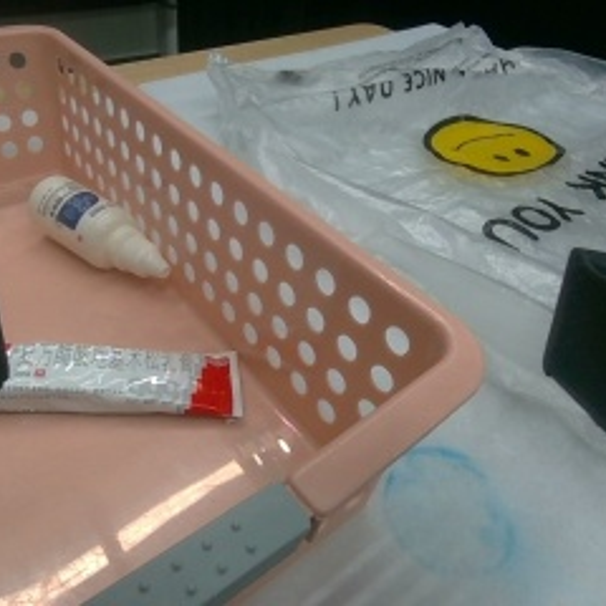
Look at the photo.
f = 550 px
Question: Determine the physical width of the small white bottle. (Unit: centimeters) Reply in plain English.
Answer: Just about 2.9 cm.

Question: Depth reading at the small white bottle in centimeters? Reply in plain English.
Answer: About 25.3 cm.

